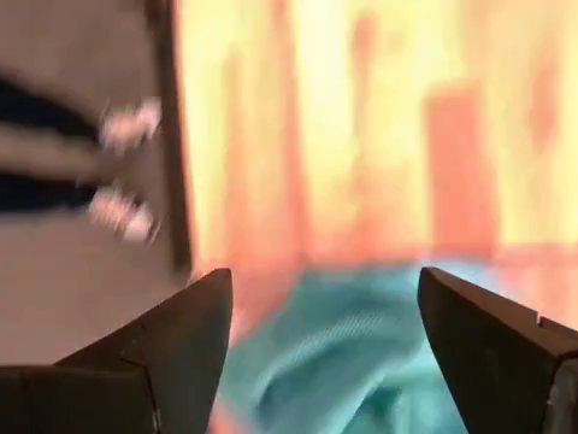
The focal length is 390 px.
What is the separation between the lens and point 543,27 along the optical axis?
0.264 metres

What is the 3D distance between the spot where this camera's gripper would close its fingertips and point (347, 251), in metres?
0.188

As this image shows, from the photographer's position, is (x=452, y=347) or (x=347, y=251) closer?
(x=452, y=347)

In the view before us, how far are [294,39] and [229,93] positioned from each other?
6.5 cm

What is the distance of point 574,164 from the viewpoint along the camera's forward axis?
26.2 cm

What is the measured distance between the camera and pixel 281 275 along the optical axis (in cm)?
30.5

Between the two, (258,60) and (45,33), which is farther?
(45,33)

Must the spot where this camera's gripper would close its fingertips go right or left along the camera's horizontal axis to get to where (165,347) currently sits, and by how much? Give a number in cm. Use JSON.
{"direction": "left", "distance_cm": 3.2}

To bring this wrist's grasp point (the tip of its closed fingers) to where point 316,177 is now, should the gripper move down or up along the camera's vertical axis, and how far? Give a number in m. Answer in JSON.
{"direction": "up", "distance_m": 0.049}

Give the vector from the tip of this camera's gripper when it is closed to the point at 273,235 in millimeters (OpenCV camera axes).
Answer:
(-24, -4, 196)

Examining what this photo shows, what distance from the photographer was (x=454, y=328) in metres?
0.085

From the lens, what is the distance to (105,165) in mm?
1260

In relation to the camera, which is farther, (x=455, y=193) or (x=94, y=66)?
(x=94, y=66)

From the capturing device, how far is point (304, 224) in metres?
0.300

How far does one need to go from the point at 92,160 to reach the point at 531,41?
1289mm

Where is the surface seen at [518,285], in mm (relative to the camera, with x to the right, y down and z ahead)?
(162, 48, 272)

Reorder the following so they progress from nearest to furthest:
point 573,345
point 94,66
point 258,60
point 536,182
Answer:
point 573,345 → point 536,182 → point 258,60 → point 94,66

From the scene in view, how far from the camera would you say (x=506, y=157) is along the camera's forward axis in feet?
0.888

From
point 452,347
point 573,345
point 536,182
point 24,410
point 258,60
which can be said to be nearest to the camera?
point 24,410

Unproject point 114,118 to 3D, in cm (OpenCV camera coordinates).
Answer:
(-55.6, -31.3, 124.8)

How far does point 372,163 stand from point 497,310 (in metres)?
0.221

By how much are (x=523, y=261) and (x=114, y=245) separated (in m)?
1.233

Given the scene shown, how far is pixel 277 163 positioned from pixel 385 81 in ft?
0.329

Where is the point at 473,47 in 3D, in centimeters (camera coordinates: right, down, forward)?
(13.1, -12.0, 27.3)

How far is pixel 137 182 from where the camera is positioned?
124.3cm

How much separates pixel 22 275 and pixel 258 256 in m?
1.368

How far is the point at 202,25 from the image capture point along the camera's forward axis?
313 mm
